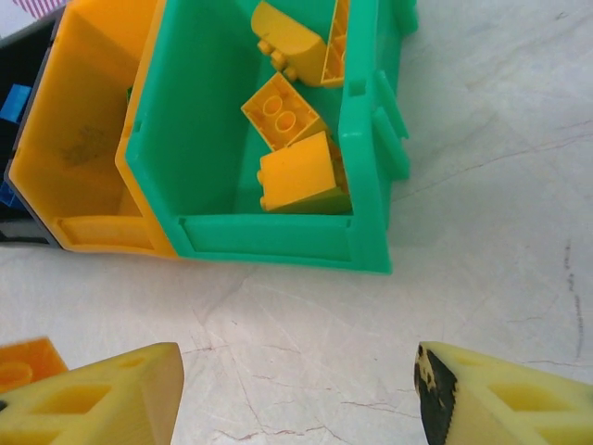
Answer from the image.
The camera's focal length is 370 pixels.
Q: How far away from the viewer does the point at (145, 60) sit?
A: Around 19.3 centimeters.
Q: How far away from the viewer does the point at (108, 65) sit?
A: Around 28.0 centimeters.
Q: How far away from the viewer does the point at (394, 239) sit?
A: Around 18.4 centimeters.
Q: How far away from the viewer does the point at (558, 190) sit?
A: Around 15.4 centimeters.
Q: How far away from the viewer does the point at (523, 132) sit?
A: Around 16.7 centimeters.
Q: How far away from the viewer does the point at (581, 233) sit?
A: Around 14.7 centimeters.
